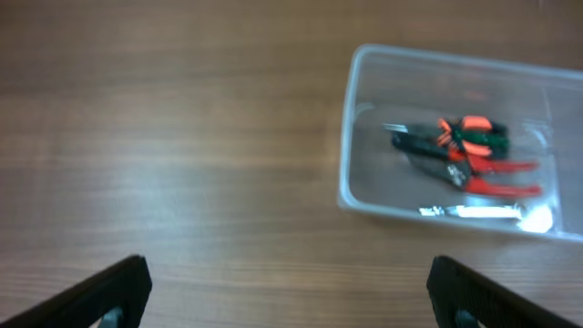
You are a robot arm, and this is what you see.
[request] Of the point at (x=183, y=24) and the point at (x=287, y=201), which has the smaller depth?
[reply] Out of the point at (x=183, y=24) and the point at (x=287, y=201), closest to the camera is the point at (x=287, y=201).
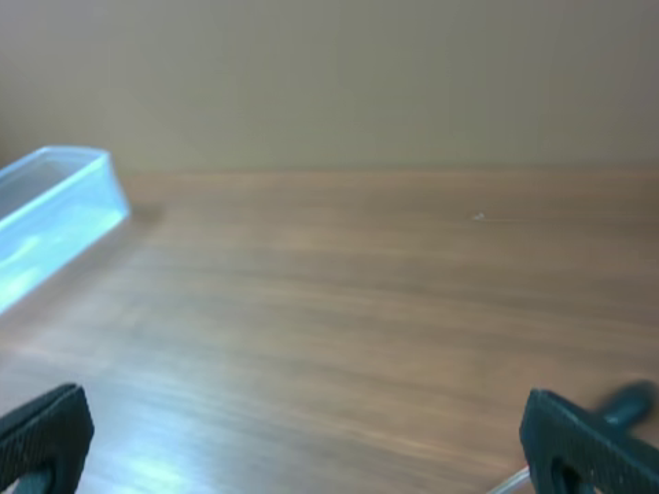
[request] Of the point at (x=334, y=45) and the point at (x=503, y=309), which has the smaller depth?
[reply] Out of the point at (x=334, y=45) and the point at (x=503, y=309), closest to the camera is the point at (x=503, y=309).
